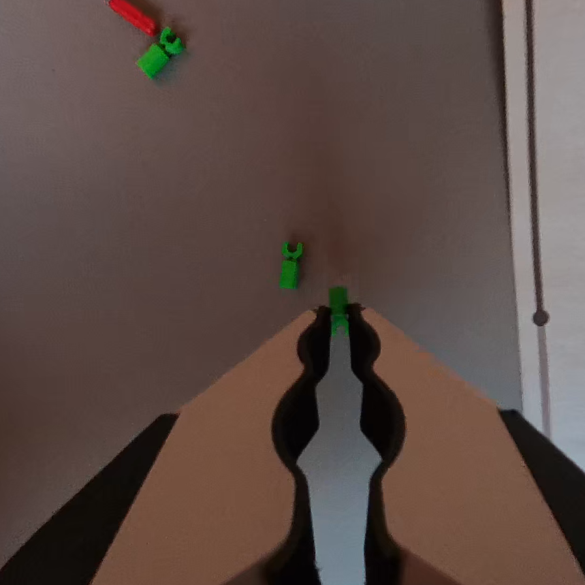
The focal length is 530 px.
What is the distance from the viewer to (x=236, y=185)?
169 mm

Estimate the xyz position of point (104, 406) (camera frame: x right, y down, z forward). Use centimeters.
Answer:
(-6.1, 4.0, 17.9)

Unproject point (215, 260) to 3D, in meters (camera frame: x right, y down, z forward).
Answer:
(-0.023, -0.008, 0.171)

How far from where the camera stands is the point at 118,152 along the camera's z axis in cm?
17.6

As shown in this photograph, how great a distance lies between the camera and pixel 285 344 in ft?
0.38

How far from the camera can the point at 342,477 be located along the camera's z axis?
163 mm

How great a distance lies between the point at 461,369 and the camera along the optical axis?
0.508 ft

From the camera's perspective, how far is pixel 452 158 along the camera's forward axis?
0.15 m

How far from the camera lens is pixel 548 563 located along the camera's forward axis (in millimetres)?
62

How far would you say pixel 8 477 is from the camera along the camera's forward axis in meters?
0.19

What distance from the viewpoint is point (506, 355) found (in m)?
0.15
